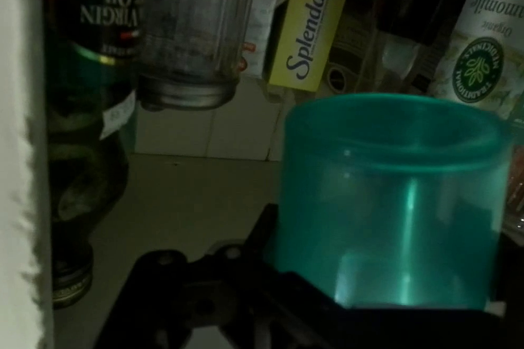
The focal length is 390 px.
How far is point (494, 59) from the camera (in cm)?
23.2
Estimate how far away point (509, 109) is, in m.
0.220
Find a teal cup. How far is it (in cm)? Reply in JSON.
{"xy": [396, 159], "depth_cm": 11.0}
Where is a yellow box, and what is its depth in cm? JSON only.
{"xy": [304, 40], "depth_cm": 32.5}
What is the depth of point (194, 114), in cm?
42.7
